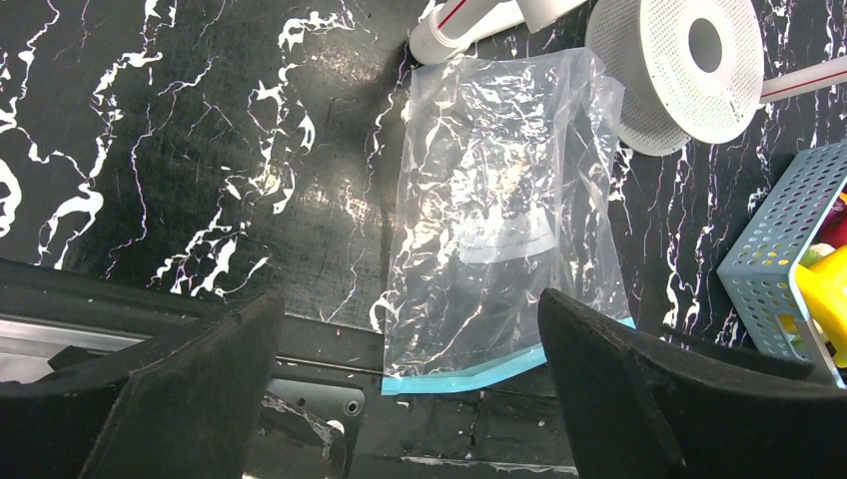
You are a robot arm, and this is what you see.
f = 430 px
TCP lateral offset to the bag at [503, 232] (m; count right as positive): +0.08
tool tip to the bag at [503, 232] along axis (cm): 18
